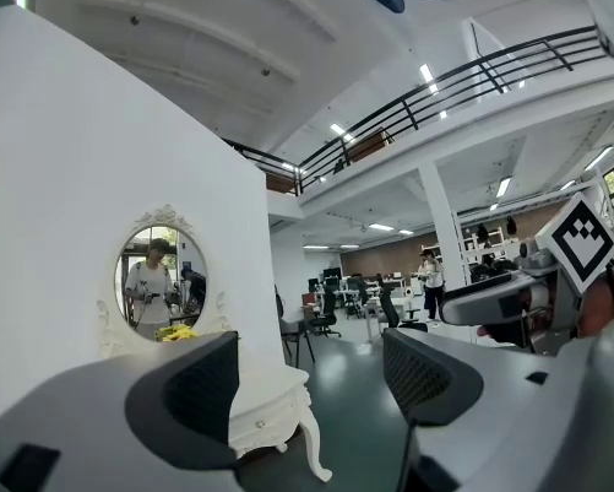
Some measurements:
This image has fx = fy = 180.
Operator: Of the surface at 463,131 and the surface at 338,178, which one is farther from the camera?
A) the surface at 463,131
B) the surface at 338,178
Robot: B
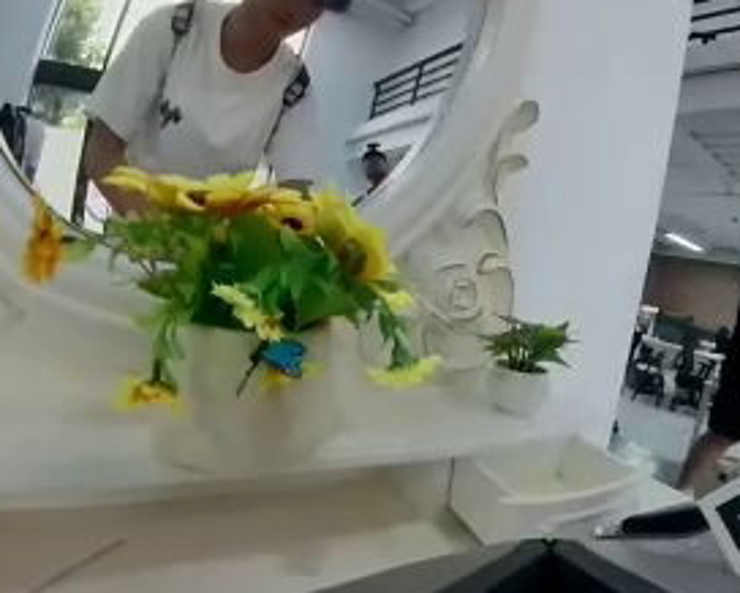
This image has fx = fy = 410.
Operator: Of the surface at 265,567 and the surface at 591,140, which one is farther from the camera?
A) the surface at 591,140
B) the surface at 265,567
Robot: A
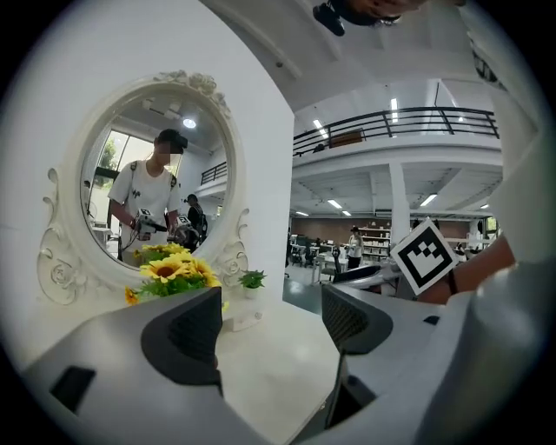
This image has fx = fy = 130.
Operator: Of the surface at 356,134 and the surface at 387,276, which one is farther from the camera?
A) the surface at 356,134
B) the surface at 387,276
Robot: A
